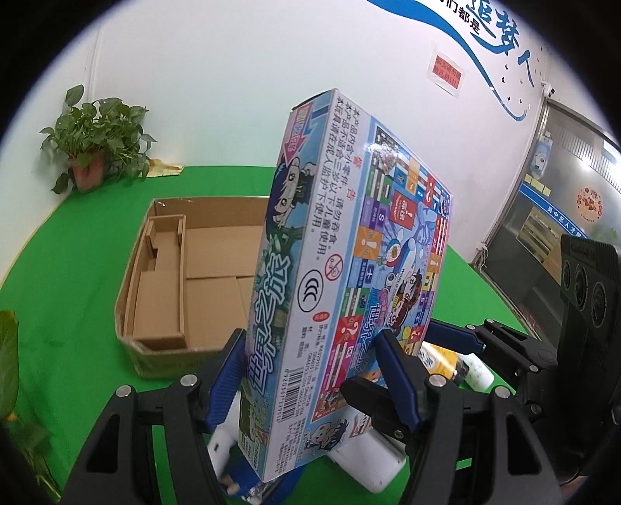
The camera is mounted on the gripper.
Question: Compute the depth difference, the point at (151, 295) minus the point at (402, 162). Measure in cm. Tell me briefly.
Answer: Roughly 15.2 cm.

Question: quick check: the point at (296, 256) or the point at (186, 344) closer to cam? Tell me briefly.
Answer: the point at (296, 256)

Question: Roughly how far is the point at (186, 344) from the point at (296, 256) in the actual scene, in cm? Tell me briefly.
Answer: approx 21.3 cm

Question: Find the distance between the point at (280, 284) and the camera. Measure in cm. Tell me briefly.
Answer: Somewhere near 8.3 cm.

